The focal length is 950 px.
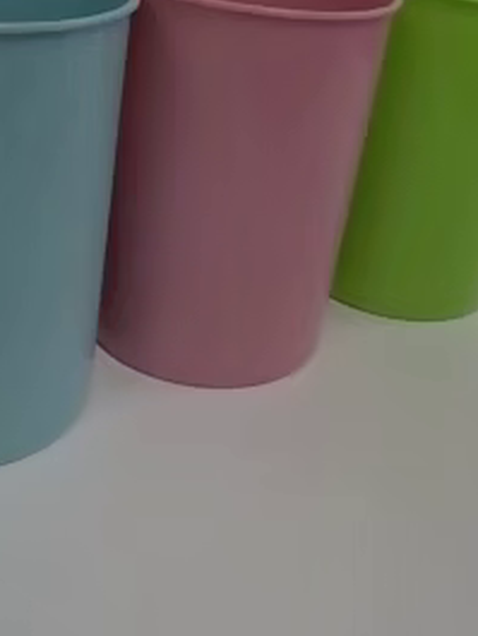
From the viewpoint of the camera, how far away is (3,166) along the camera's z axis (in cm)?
39.1

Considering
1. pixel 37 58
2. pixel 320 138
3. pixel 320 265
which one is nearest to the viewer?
pixel 37 58

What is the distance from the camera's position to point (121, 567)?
423 millimetres

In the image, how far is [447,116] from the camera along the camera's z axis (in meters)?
0.580

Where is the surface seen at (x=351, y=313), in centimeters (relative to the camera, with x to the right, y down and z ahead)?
(7.8, -0.5, 66.0)

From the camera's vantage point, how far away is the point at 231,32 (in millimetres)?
451

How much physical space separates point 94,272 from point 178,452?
0.106m

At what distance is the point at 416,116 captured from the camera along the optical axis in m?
0.582

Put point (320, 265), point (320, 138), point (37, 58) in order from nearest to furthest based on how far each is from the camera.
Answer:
point (37, 58) → point (320, 138) → point (320, 265)

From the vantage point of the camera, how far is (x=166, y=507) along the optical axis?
463 mm

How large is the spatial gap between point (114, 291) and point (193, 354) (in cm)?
5.8

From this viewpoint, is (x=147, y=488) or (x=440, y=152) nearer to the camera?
(x=147, y=488)

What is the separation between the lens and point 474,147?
59.3cm

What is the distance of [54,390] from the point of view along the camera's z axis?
0.475m

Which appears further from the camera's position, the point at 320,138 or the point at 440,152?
the point at 440,152

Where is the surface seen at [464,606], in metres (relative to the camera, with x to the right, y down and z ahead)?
(0.099, 0.125, 0.425)

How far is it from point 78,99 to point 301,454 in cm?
22.6

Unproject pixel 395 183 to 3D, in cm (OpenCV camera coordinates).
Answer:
(10.1, -8.8, 60.8)

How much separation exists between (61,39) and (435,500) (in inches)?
11.42

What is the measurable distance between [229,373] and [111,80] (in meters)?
0.209

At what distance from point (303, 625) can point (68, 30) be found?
26.3 centimetres

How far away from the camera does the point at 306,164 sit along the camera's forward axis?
0.500 meters

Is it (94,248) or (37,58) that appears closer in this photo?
(37,58)
